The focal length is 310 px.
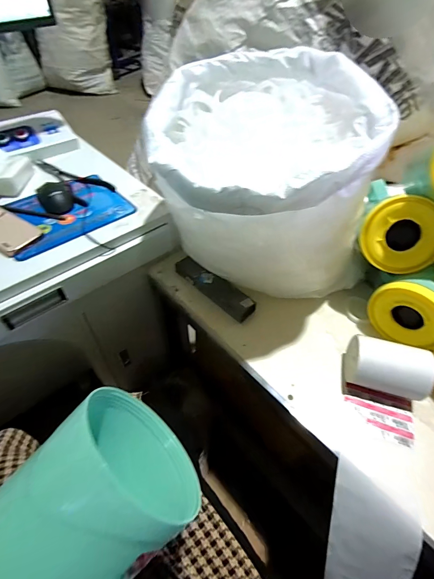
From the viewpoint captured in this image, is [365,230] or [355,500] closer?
[355,500]

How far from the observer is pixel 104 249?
1.985ft

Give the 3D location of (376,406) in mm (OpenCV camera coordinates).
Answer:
(262, 192, 516)

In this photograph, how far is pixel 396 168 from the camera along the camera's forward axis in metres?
0.88

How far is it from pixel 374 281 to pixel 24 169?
82.7 centimetres

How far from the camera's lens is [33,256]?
0.57 meters

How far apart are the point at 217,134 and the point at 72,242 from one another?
1.096 feet

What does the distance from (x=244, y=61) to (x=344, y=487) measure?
27.85 inches

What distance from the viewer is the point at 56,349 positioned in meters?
0.94

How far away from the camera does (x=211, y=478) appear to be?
0.79 meters

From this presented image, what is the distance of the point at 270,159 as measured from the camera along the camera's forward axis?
16.94 inches

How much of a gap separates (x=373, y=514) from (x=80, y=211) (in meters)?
0.72

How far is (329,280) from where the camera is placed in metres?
0.62

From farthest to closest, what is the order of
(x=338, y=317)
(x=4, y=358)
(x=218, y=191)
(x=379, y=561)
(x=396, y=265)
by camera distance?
(x=4, y=358) > (x=338, y=317) > (x=396, y=265) > (x=379, y=561) > (x=218, y=191)

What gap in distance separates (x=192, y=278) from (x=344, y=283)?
12.58 inches

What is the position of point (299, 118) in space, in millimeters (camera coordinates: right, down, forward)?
(132, -272, 499)

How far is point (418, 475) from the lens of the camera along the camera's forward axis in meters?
0.45

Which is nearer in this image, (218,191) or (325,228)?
(218,191)

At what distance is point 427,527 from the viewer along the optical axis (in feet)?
1.35

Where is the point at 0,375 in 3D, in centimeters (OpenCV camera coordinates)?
(-56.6, 22.5, 82.0)

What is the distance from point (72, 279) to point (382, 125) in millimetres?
549

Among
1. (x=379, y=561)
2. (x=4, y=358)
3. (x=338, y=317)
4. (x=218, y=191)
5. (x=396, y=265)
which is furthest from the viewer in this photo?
(x=4, y=358)

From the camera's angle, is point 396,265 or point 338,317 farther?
point 338,317
